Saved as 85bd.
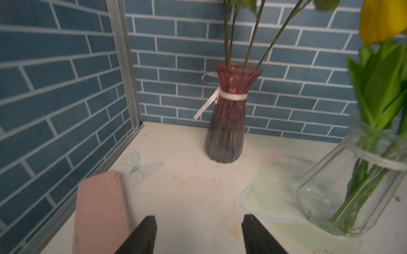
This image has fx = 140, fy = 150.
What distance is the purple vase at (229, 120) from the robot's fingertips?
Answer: 25.5cm
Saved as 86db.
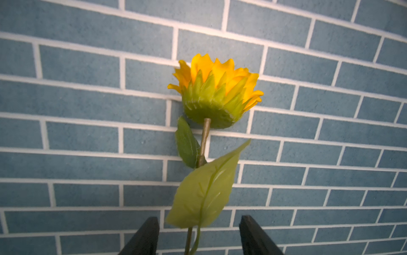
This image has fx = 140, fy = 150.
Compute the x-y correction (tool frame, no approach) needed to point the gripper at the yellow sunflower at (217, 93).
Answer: right 1.5cm, then up 6.3cm
